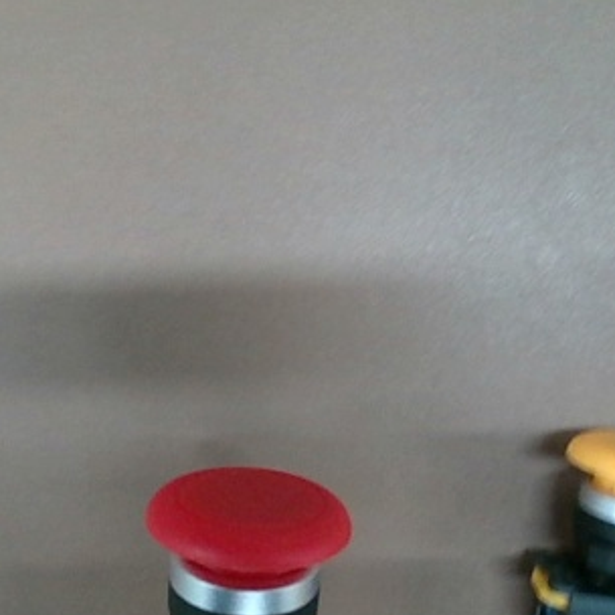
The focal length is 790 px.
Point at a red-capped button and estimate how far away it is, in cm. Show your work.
Pixel: (251, 529)
Opposite edges: (148, 528), (350, 528)
Apparent size = 350 − 148 = 202 px
Physical size ≈ 3.6 cm
Distance from the camera = focal length × physical size ÷ apparent size = 790 × 3.6 ÷ 202 = 14.1 cm
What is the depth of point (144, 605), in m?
0.228
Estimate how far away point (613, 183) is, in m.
0.200
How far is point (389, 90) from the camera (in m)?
0.199
